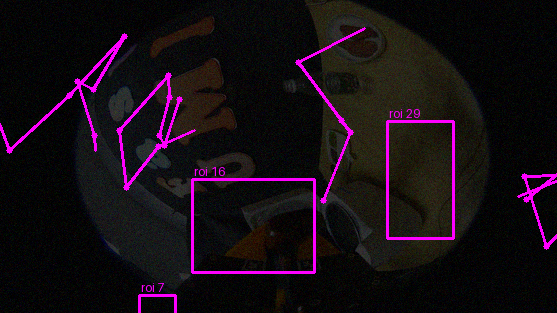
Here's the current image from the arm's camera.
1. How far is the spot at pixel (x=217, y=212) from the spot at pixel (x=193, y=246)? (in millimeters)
Roughly 511 millimetres in a straight line.
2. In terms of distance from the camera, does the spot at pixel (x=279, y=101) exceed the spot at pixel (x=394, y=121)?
yes
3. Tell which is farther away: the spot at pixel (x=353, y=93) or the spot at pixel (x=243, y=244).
I'd go with the spot at pixel (x=353, y=93).
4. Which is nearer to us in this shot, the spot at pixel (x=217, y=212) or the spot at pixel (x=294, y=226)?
the spot at pixel (x=294, y=226)
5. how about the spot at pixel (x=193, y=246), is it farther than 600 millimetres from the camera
yes
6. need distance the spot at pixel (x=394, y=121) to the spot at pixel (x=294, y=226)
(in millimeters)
About 350 millimetres, straight-line.
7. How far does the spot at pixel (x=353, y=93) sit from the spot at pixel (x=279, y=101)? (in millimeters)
Just about 372 millimetres.
